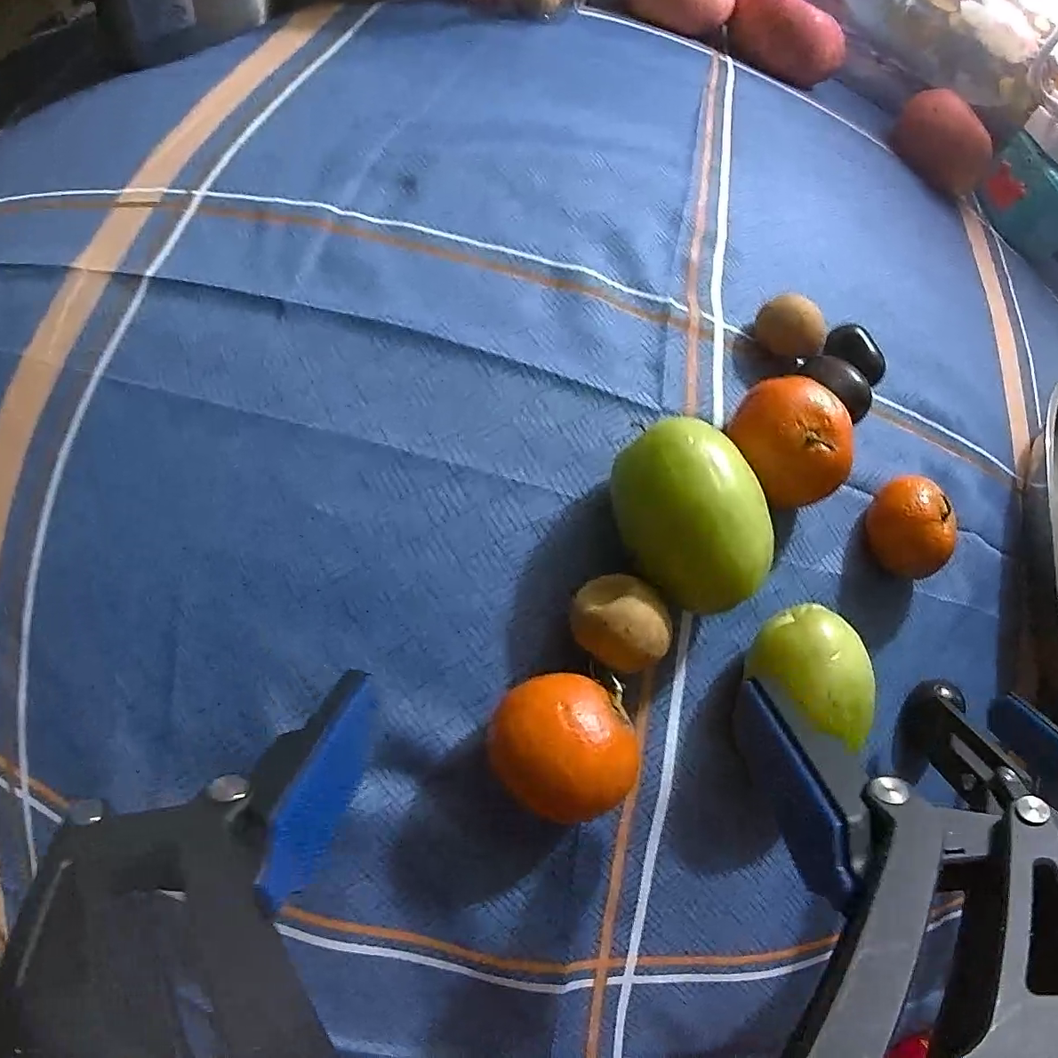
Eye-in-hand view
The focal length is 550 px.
Question: To line the orange seen at column 562, row 742 up vertically with the dark fruit seen at column 848, row 341 in the picture, must the orange seen at column 562, row 742 slide to the right?
Answer: Yes

Question: Does a rightward nudge carry the dark fruit seen at column 848, row 341 toward the centre or away from the centre of the image?
Answer: Away from the centre

Question: Suppose one were moved onto the camera's line of sight to the other, both keeping their distances. Which of the orange seen at column 562, row 742 or the dark fruit seen at column 848, row 341 would do the blocking?
Answer: The orange

Question: If objects were handed over in order from the top of the image to the bottom, which of the orange seen at column 562, row 742 or the dark fruit seen at column 848, row 341 would be handed over first?
Answer: The dark fruit

Question: If the green fruit seen at column 690, row 506 were slid sideways to the farther side edge of the photo, which edge would it reach, right or left?
Answer: Left

Question: Is it true that the green fruit seen at column 690, row 506 is anywhere but the right half of the image?
Answer: No

